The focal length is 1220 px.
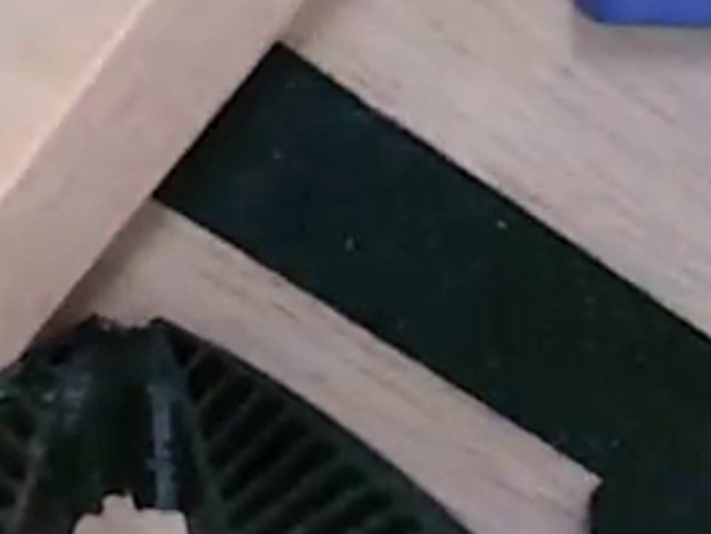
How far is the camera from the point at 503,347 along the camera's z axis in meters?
0.125

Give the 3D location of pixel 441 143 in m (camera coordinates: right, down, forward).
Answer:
(0.008, -0.012, 0.115)

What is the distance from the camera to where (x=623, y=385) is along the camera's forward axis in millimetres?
129

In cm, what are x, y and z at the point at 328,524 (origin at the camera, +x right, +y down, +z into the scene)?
(-0.2, 2.0, 9.7)

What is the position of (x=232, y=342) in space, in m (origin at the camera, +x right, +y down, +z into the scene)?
(-0.012, 0.008, 0.122)

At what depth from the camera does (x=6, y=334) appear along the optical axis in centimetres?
11.7

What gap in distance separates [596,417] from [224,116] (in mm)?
51

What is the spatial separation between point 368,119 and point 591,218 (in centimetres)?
2.4

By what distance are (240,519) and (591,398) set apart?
0.150 feet

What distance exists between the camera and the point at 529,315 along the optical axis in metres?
0.124

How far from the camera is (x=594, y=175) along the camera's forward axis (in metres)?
0.118

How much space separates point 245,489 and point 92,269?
28 millimetres

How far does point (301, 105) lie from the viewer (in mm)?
111

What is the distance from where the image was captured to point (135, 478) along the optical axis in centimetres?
11.2

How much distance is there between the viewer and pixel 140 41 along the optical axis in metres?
0.106

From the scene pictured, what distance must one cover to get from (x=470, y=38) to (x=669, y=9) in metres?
0.017

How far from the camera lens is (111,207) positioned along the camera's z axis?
113mm

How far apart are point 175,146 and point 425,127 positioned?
23mm
